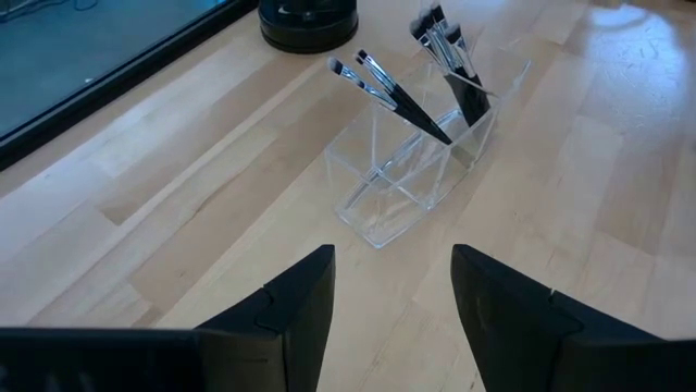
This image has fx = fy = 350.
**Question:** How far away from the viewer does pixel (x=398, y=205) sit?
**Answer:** About 31 centimetres from the camera.

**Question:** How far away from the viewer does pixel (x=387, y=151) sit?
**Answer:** About 34 centimetres from the camera.

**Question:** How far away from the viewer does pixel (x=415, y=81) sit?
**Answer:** About 40 centimetres from the camera.

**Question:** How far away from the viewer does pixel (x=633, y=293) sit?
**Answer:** About 26 centimetres from the camera.

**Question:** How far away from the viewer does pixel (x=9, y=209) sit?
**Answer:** About 31 centimetres from the camera.

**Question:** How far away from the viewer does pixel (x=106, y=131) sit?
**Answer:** About 36 centimetres from the camera.

